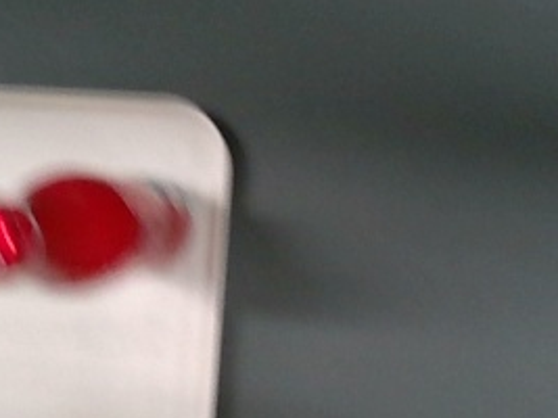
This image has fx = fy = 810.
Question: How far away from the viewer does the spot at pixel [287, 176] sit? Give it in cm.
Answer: 44.3 cm

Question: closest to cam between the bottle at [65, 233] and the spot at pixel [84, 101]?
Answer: the bottle at [65, 233]

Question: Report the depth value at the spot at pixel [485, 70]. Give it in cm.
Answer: 43.2 cm

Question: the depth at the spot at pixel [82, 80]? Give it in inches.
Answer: 17.9 in

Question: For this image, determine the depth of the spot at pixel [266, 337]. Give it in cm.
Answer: 44.3 cm

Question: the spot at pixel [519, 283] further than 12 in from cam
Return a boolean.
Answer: true

